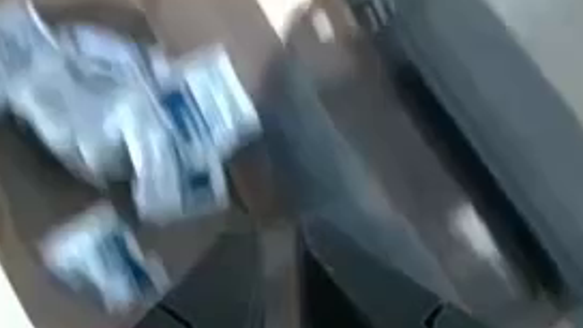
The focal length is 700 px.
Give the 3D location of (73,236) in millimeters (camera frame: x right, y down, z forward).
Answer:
(-97, 32, 306)

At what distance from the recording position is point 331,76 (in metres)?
0.426

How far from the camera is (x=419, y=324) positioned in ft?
0.241

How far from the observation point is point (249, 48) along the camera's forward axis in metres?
0.338

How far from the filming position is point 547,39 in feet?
6.981

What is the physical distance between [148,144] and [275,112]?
0.203ft

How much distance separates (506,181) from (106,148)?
0.237 meters

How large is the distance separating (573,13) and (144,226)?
7.215 feet

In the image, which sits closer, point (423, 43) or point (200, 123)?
point (200, 123)

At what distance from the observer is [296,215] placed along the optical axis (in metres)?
0.332

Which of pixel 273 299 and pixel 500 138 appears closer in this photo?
pixel 273 299

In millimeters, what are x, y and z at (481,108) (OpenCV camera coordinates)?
(111, -34, 425)

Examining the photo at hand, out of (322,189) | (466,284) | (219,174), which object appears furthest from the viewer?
(466,284)

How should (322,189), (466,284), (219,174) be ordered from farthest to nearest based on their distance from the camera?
(466,284), (219,174), (322,189)

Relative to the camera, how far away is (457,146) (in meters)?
0.438

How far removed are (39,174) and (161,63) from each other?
0.082m

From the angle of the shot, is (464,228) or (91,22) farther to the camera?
(464,228)

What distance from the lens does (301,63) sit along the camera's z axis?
1.066 ft

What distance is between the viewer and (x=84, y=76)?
0.317 metres

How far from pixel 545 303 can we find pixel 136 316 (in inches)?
9.32

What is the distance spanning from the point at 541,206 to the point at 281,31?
18.7 cm

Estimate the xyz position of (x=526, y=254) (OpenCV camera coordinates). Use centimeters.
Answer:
(13.5, 5.2, 42.1)

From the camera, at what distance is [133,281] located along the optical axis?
0.307 metres
